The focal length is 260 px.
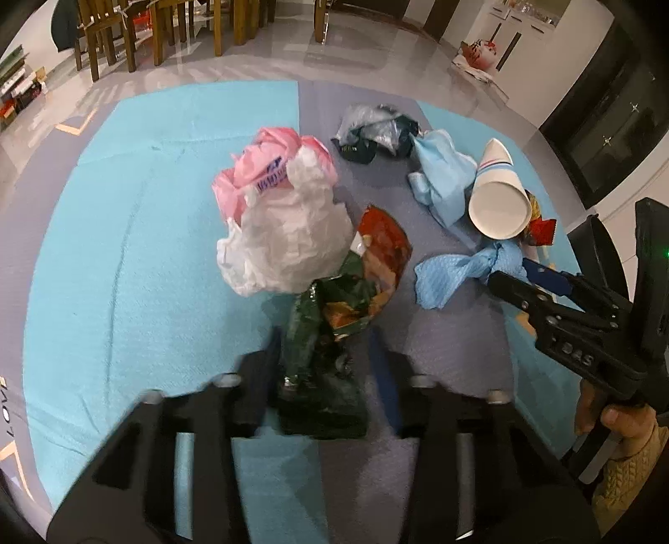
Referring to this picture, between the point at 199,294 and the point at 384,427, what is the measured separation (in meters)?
0.143

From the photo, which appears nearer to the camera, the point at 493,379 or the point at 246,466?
the point at 246,466

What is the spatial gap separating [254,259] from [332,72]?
120.8cm

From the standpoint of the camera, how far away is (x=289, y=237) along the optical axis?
0.121 metres

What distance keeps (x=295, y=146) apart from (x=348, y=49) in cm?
161.4

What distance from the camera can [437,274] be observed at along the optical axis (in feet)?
0.563

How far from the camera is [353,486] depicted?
115 millimetres

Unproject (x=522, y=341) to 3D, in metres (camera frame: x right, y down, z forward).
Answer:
(0.183, 0.068, 0.181)

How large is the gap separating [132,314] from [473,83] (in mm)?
2405

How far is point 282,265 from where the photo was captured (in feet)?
0.396

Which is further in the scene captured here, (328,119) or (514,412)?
(328,119)

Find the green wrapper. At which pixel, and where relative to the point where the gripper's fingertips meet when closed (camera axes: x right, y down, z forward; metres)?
[322,331], offset (-0.001, -0.007, -0.019)

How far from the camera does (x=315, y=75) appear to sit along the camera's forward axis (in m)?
0.894

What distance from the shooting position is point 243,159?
136mm

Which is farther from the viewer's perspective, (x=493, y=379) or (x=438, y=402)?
(x=493, y=379)

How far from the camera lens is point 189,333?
13.7 cm

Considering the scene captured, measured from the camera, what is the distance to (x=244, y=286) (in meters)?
0.128

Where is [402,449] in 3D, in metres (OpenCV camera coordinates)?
(0.050, 0.117, 0.131)
